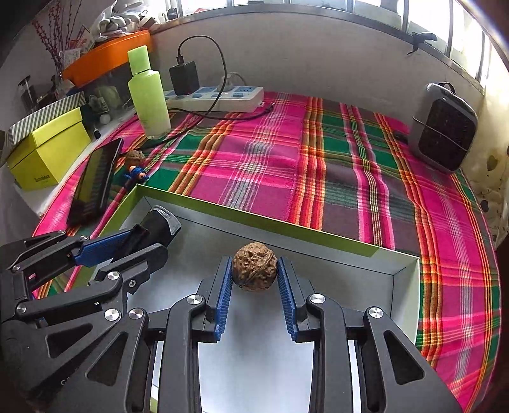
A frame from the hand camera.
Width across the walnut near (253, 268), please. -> 2.5 centimetres
